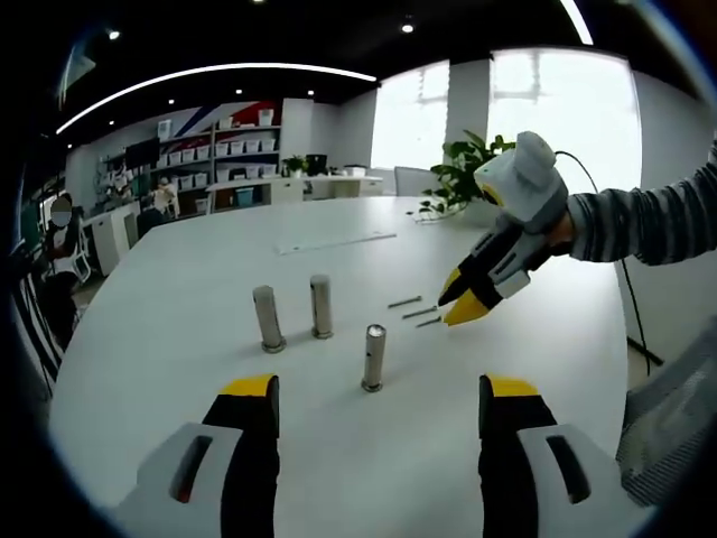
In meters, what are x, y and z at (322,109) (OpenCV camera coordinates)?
(-1.290, -4.182, 4.839)

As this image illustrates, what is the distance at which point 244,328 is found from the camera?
23.8 centimetres

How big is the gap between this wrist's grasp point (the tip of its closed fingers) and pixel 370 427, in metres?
0.066

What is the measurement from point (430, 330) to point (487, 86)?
308.5 cm

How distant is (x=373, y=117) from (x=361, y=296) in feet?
16.191

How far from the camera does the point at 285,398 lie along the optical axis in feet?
0.548

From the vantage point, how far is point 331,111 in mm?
4983

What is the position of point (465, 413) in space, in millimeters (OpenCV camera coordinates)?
(76, 114, 162)

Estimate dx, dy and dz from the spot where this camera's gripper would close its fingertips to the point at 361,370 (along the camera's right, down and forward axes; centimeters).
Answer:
(-1.4, 2.9, 9.0)

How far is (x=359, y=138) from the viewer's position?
4.564 meters

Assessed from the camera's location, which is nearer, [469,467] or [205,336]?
[469,467]

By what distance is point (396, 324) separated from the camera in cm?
27.2

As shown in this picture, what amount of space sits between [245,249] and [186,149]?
524.6 cm

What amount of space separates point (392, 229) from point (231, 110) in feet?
18.409

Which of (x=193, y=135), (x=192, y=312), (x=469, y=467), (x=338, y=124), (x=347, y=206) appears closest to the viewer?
(x=469, y=467)

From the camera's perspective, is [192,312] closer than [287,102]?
Yes

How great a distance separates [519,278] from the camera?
0.185 m

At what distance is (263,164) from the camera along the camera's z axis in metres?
4.372

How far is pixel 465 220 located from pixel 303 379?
32.75 inches

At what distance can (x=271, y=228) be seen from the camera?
2.015 ft

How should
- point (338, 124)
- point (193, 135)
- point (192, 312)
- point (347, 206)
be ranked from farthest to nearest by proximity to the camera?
point (338, 124) > point (193, 135) > point (347, 206) > point (192, 312)

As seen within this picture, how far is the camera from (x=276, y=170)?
459.4 cm

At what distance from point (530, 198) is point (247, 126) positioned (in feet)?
18.211

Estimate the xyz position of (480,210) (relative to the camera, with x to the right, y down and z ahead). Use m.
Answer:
(0.394, -0.239, 0.791)

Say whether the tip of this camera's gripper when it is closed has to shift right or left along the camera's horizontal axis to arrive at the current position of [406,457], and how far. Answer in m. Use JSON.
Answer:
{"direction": "right", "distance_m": 0.019}

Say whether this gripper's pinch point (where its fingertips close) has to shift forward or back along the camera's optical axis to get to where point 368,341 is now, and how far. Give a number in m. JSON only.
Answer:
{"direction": "forward", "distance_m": 0.051}

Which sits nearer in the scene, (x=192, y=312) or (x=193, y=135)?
(x=192, y=312)
